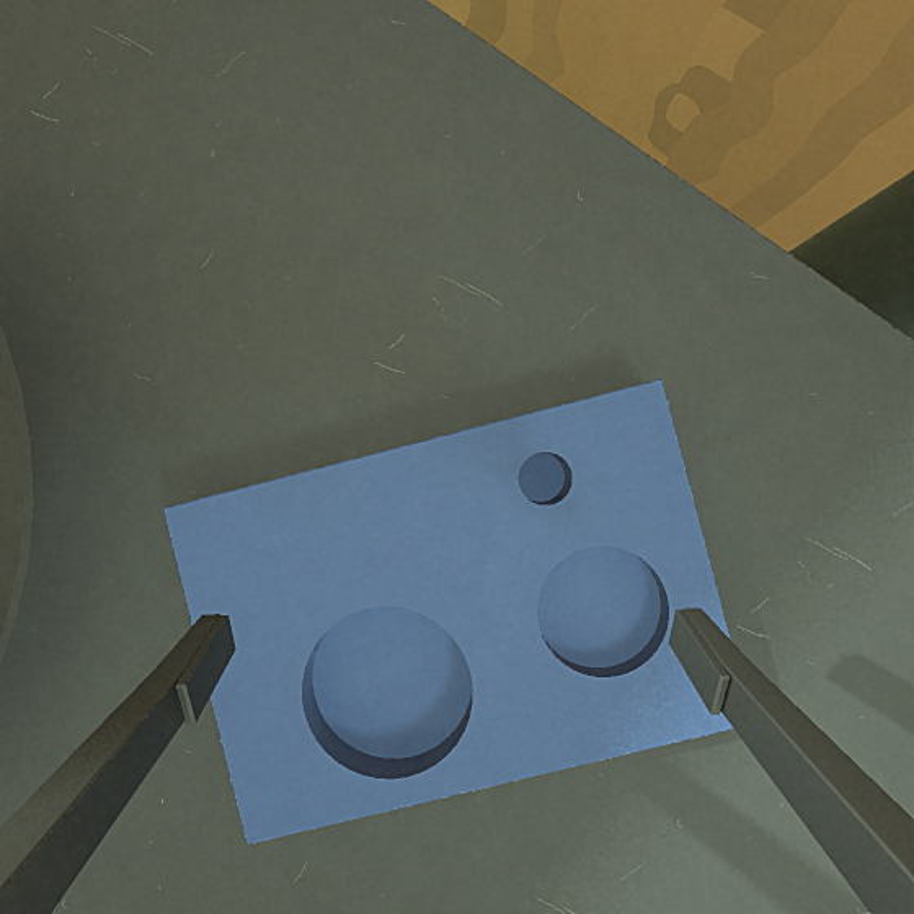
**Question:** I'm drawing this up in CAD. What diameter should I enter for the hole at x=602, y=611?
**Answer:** 41mm

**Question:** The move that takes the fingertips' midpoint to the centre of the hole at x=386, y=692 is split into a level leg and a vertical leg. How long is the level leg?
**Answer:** 40mm

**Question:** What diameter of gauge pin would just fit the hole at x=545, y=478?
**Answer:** 17mm

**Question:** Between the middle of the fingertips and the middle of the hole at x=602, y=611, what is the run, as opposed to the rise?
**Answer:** 45mm

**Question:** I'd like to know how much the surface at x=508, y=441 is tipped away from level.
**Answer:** 0°

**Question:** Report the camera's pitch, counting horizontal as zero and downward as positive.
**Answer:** 88°

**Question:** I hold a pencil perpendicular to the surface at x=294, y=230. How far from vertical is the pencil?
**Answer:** 0°

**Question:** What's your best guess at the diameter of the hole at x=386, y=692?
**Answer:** 54mm

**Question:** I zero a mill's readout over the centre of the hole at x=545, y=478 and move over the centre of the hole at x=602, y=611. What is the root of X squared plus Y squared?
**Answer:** 45mm

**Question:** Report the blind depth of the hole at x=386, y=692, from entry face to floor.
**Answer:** 10mm

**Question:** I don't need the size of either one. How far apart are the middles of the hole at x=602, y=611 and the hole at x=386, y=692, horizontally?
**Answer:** 72mm

